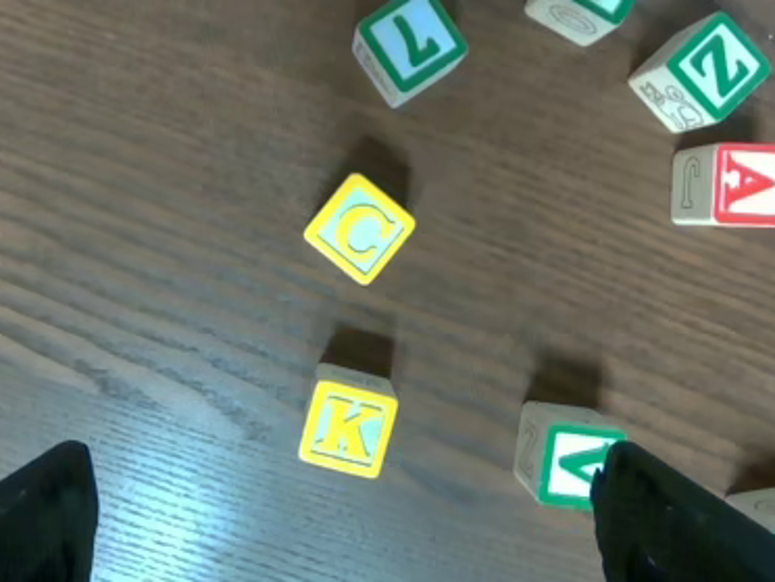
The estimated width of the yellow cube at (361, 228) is 1 inch.
